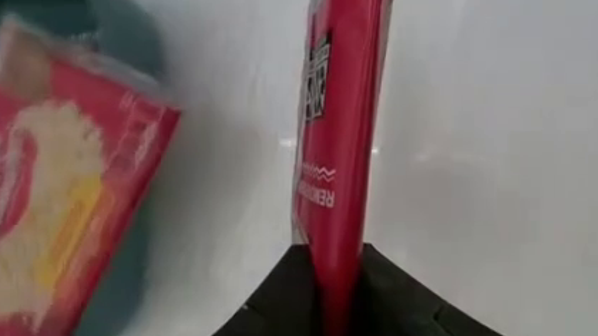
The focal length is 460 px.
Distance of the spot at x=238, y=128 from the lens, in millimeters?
About 298 mm.
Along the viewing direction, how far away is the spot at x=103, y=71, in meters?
About 0.233 m.
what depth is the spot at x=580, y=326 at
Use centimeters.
About 24.4 cm.
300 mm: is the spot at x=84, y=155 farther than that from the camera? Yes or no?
No.
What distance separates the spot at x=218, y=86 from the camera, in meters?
About 0.302 m.
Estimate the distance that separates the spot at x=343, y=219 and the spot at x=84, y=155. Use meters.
About 0.183 m.
